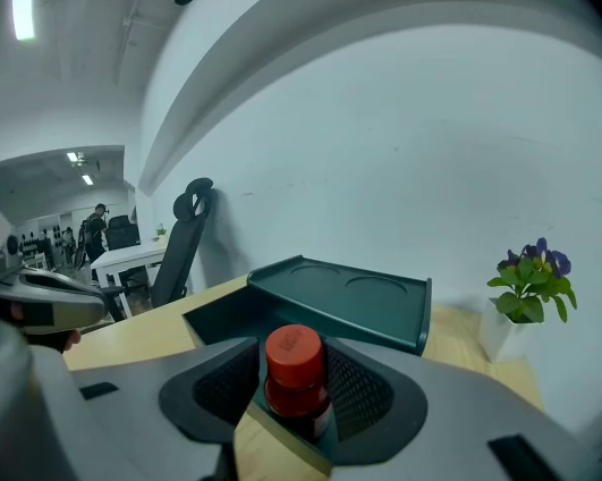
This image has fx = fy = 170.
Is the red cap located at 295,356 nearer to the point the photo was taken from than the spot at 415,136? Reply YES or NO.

YES

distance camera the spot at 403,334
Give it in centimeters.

12.9 centimeters

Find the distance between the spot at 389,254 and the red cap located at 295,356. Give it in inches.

12.4 inches

